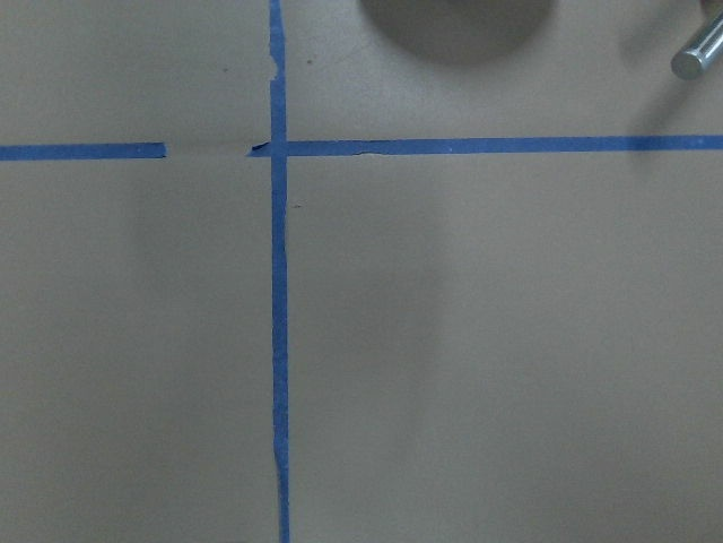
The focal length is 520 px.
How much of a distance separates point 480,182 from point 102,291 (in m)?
0.252

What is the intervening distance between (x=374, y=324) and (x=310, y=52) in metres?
0.182

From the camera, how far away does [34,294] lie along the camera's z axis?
0.327 meters

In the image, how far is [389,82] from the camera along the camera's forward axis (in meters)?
0.343

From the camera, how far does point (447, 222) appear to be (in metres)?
0.341

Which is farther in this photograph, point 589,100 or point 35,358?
point 589,100

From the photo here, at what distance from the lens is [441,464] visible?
33.4 cm

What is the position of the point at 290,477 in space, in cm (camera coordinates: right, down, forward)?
(-4.5, 13.1, 33.0)

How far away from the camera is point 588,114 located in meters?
0.347

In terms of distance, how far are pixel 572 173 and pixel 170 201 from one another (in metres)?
0.262

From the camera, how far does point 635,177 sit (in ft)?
1.139

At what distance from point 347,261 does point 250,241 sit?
0.208ft

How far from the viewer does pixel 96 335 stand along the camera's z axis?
0.328 metres

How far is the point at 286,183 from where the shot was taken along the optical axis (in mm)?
337

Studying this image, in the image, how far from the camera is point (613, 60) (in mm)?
350

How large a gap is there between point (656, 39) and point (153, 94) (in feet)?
1.104

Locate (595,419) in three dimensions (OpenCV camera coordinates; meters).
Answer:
(0.151, 0.097, 0.340)

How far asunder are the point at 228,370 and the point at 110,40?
0.226 metres

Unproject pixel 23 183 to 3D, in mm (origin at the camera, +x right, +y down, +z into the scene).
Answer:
(-215, -54, 330)
